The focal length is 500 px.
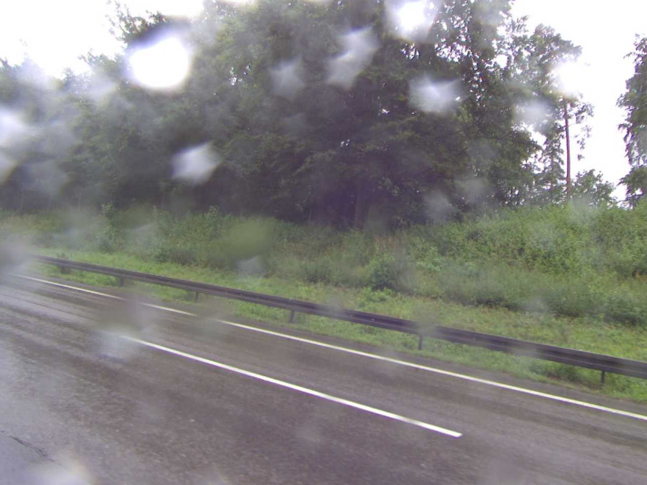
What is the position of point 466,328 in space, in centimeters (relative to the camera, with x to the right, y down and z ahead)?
(369, 212, 1251)

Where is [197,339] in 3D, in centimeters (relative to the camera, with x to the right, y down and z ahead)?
(-231, 175, 957)

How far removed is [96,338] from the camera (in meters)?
8.48

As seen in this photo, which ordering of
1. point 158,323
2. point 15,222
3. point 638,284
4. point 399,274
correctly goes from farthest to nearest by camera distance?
point 15,222
point 399,274
point 638,284
point 158,323

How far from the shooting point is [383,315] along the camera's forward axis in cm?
1390

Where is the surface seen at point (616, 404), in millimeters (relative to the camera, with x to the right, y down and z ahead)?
(5177, 2745, 8247)

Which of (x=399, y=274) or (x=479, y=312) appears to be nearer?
(x=479, y=312)

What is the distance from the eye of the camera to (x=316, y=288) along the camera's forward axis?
1688 centimetres

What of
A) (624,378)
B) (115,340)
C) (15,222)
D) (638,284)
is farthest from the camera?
(15,222)

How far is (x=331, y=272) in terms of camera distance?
17.6 metres

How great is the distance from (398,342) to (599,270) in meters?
7.09

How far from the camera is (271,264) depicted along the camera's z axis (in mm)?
19207

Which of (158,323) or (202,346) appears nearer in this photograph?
(202,346)

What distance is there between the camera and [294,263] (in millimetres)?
19156

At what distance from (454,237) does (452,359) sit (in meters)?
8.28

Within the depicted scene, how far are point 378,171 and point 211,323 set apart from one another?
1066 cm

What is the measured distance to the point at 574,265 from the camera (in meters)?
14.7

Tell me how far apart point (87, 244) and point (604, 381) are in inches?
971

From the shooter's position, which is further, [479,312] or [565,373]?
[479,312]

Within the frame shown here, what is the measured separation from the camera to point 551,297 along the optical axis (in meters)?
12.9

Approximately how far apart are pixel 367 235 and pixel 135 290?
947 centimetres

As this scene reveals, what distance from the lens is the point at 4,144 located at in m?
40.9

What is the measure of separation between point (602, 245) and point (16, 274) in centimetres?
2068
